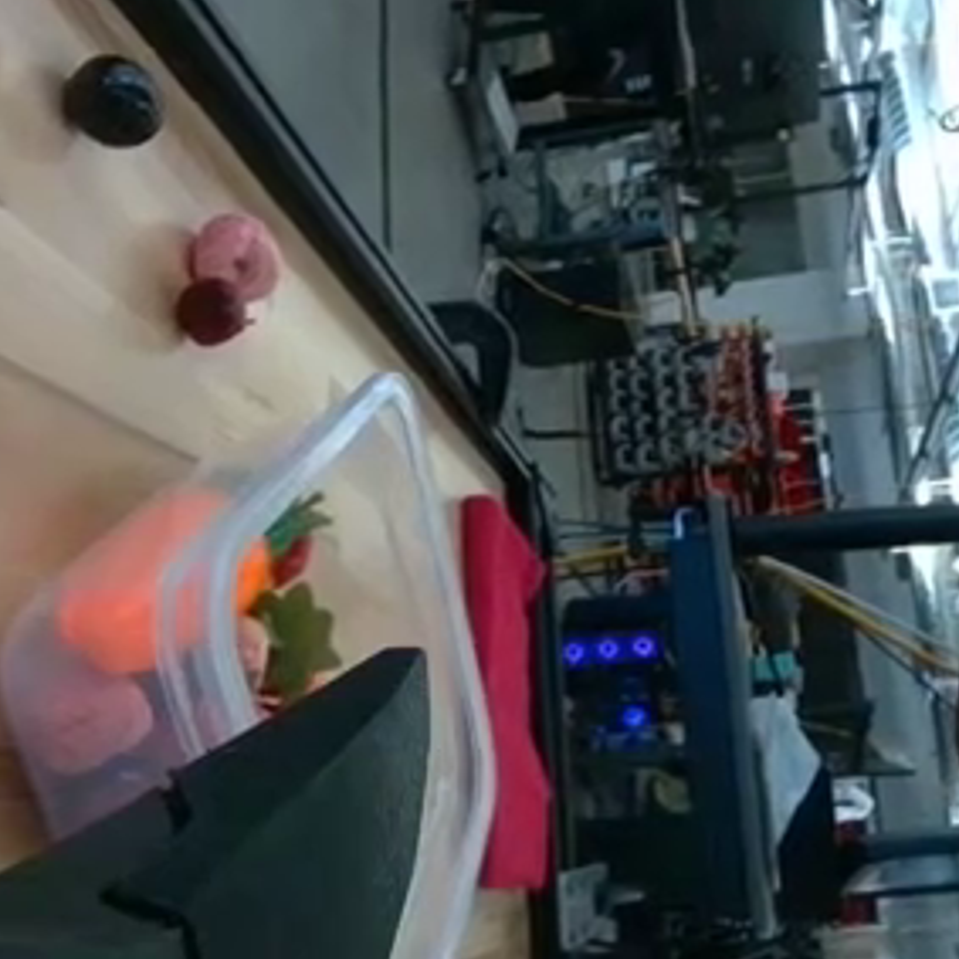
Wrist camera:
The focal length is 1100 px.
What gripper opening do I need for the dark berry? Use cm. 2.6 cm
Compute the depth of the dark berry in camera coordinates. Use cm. 31.0 cm
